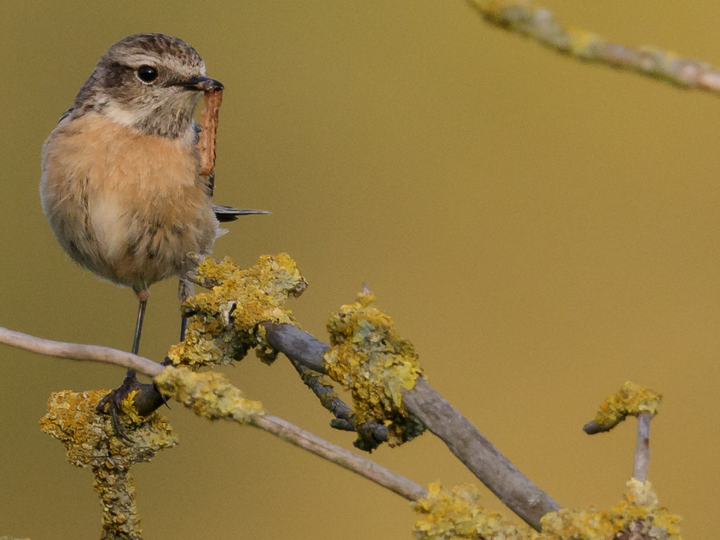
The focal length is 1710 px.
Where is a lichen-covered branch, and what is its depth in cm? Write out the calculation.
Pixel: (398, 371)
Edge pixels: (199, 267), (558, 504)
Span in the image = sqrt((558 - 199)^2 + (504 - 267)^2) = 430 px
Physical span: about 12.3 cm
Distance = focal length * physical span / span in the image = 1710 * 12.3 / 430 = 48.9 cm
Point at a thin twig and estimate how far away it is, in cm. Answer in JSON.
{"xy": [135, 363], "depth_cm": 46.5}
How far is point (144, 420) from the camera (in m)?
0.608
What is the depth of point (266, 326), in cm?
57.0
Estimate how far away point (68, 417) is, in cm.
63.1
